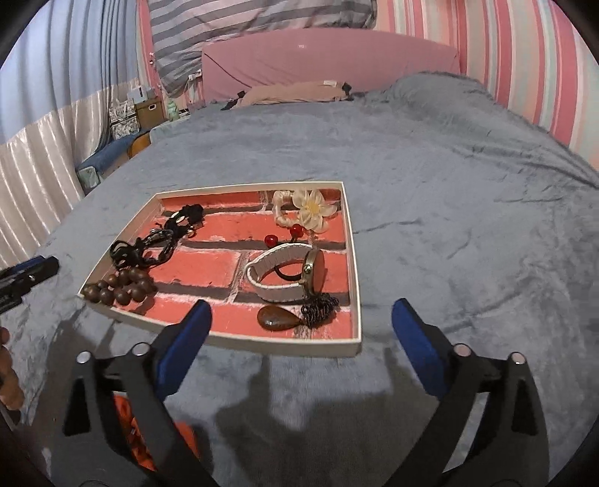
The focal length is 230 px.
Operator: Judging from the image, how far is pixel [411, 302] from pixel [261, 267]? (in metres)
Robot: About 0.157 m.
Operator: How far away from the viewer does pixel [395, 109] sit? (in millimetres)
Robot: Approximately 965 mm.
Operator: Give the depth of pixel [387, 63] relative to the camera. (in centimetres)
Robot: Somewhere near 119.7 cm.
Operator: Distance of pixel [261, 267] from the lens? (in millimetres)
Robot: That's 236 mm.
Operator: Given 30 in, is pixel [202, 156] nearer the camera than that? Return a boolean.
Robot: True
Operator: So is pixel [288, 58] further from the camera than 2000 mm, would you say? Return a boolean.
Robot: False
